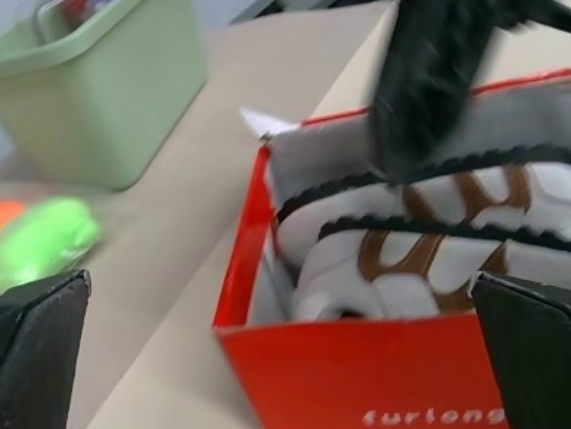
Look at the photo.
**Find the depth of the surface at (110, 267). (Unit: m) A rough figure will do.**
0.41 m

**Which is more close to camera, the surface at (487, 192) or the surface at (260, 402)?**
the surface at (260, 402)

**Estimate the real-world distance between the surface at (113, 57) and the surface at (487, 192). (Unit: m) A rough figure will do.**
0.32 m

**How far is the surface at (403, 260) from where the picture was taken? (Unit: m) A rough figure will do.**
0.24 m

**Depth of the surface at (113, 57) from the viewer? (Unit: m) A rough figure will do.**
0.47 m

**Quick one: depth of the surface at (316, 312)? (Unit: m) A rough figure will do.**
0.23 m

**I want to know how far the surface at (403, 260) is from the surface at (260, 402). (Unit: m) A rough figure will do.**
0.08 m

